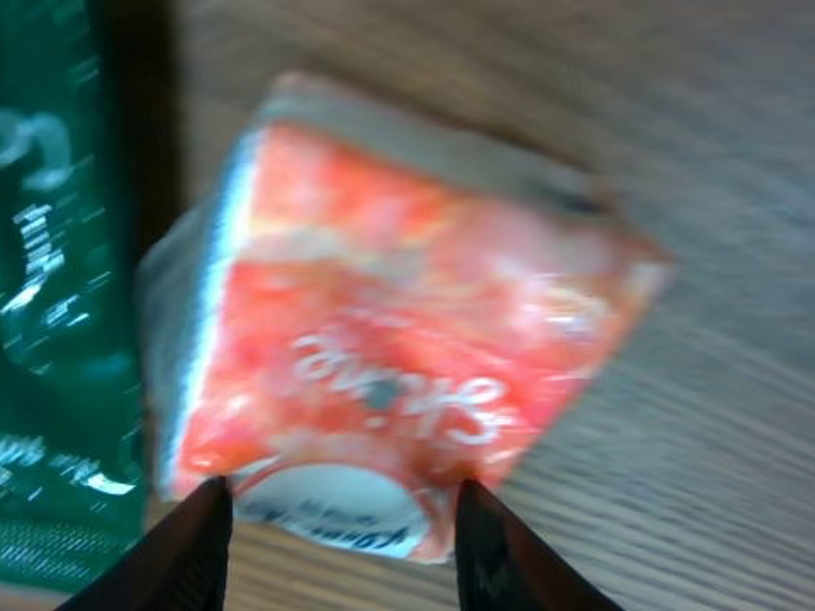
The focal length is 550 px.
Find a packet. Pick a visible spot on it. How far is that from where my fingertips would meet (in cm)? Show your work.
Where the fingertips would meet: pixel (341, 506), depth: about 9.5 cm
Packet: pixel (403, 263), depth: about 7.4 cm
Forward = object depth - fingertip depth = 7.4 - 9.5 = -2.1 cm
Right of the fingertips: about 0.8 cm
Down from the fingertips: about -4.0 cm
Straight-line distance = sqrt(forward^2 + right^2 + down^2) = sqrt((-2.1)^2 + 0.8^2 + (-4.0)^2) = 4.6 cm
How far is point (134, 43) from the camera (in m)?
0.081
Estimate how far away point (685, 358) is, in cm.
10.4
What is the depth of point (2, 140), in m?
0.073
